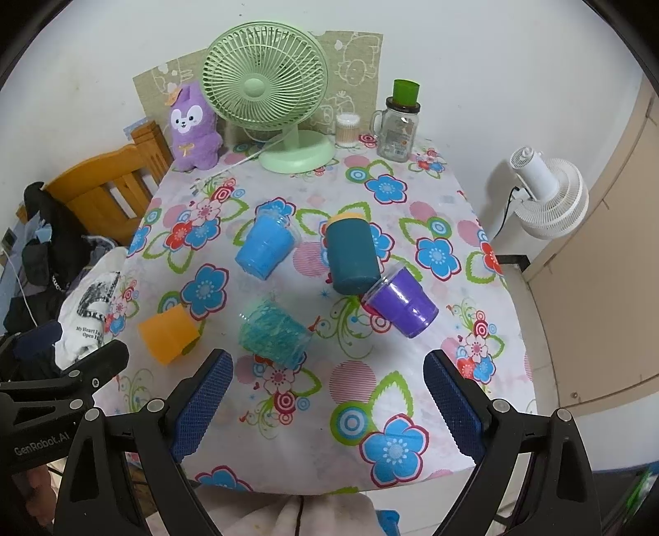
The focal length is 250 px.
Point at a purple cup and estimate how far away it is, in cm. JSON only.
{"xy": [396, 296], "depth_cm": 28.2}
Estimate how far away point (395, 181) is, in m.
0.473
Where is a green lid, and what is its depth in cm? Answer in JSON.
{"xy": [406, 90], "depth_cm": 36.5}
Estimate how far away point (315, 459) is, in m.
0.246
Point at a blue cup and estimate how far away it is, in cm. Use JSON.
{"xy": [271, 239], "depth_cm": 33.0}
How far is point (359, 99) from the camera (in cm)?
49.3
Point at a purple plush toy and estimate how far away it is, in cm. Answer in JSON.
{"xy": [195, 140], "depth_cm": 44.8}
